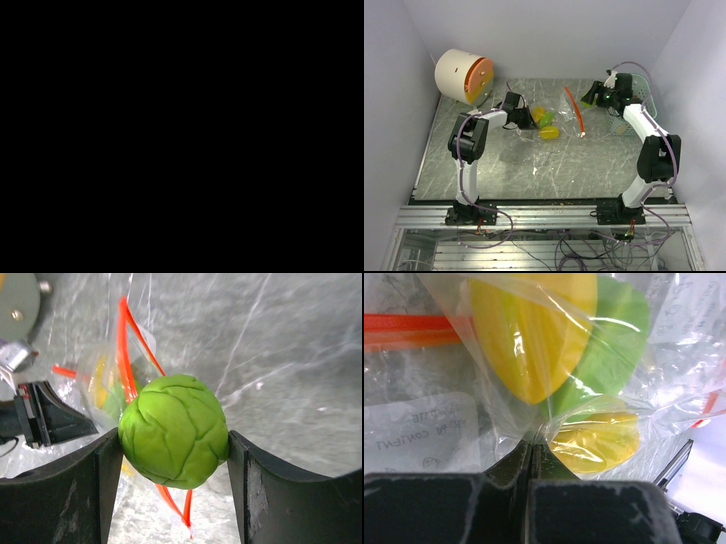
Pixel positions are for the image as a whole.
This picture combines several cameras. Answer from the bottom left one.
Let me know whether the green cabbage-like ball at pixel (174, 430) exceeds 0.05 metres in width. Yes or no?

Yes

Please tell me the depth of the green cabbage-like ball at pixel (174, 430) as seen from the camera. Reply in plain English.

Along the camera's viewing axis, the green cabbage-like ball at pixel (174, 430) is 120 millimetres out.

